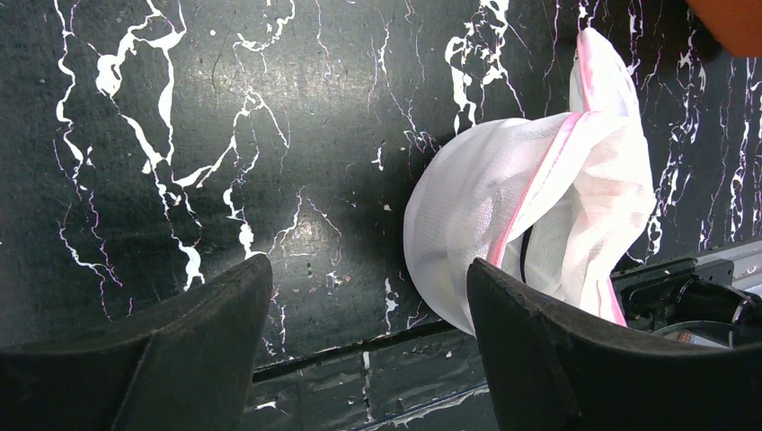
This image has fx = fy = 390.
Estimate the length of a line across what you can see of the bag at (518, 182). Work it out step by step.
Actual size ≈ 14.2 cm
Opposite edges: (413, 190), (650, 173)
Size in the image = √((650 − 413)² + (190 − 173)²) = 238 px
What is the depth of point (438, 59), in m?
0.274
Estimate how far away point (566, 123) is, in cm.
17.3
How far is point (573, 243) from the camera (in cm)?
27.0
